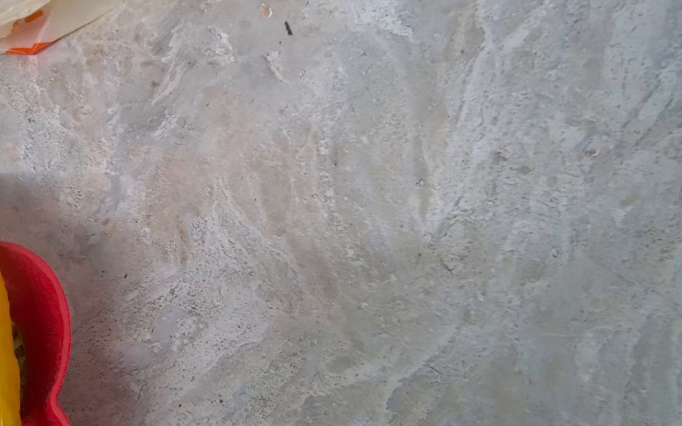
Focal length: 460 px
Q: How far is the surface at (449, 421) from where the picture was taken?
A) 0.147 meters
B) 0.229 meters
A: B) 0.229 meters
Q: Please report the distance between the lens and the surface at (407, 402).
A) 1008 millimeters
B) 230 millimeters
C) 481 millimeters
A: B) 230 millimeters
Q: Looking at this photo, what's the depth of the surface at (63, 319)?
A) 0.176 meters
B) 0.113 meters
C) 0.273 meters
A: A) 0.176 meters
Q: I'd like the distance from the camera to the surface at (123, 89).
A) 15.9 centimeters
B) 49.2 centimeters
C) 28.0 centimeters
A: C) 28.0 centimeters
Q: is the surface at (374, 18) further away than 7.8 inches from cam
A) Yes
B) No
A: A) Yes
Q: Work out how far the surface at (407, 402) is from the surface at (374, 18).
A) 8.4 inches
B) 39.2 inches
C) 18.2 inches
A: A) 8.4 inches
